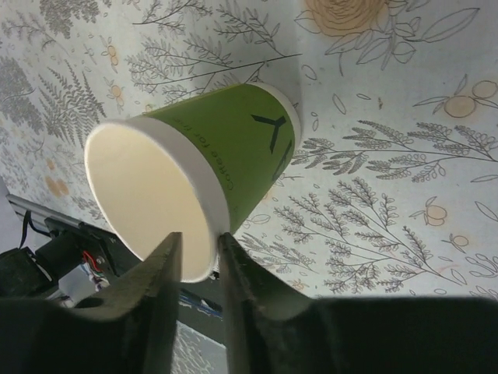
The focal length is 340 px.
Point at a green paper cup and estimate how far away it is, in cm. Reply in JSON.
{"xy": [234, 149], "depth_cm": 15.3}
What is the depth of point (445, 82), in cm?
15.4
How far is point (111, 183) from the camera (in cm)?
18.2
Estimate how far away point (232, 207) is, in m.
0.15
